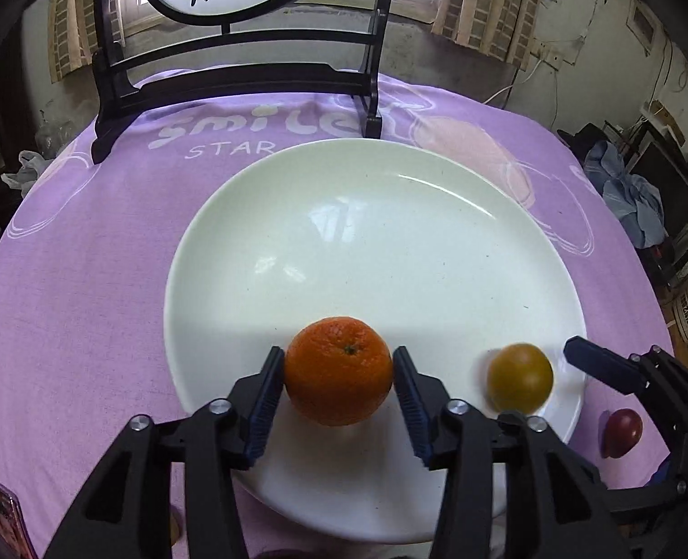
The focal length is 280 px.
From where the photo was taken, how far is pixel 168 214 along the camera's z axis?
0.177m

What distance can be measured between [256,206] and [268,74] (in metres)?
0.217

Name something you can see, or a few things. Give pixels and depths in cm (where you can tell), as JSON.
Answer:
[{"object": "orange mandarin", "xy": [339, 370], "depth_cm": 9.3}, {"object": "white plate", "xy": [387, 241], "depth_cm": 18.4}, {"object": "dark red plum", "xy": [622, 431]}, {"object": "purple tablecloth", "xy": [79, 277]}]

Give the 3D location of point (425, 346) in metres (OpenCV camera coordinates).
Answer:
(0.046, 0.037, 0.148)

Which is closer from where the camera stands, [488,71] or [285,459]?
[285,459]

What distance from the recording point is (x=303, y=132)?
25.0 centimetres

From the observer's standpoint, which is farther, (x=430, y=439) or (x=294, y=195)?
(x=294, y=195)

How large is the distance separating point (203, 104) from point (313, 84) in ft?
0.481

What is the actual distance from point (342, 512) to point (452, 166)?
24.1cm

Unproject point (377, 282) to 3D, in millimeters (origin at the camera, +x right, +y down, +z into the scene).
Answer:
(20, 2, 167)

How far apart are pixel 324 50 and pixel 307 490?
1.013 metres

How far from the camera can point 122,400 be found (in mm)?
107

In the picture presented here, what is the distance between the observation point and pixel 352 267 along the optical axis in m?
0.170

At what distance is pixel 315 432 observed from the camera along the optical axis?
11.3 cm

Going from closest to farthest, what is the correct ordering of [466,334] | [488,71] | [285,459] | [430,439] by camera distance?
1. [430,439]
2. [285,459]
3. [466,334]
4. [488,71]

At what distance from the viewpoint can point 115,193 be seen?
7.16 inches

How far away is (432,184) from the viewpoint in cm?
20.9

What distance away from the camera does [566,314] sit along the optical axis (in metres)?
0.149
